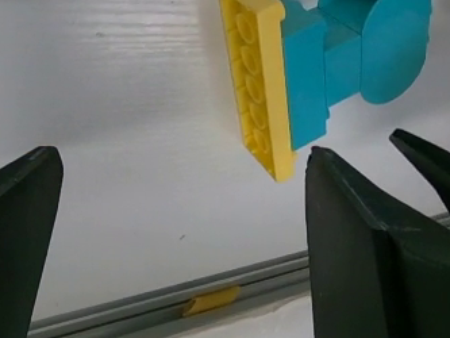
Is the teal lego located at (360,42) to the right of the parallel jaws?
Yes
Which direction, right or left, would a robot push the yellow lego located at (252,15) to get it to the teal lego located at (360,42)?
Right
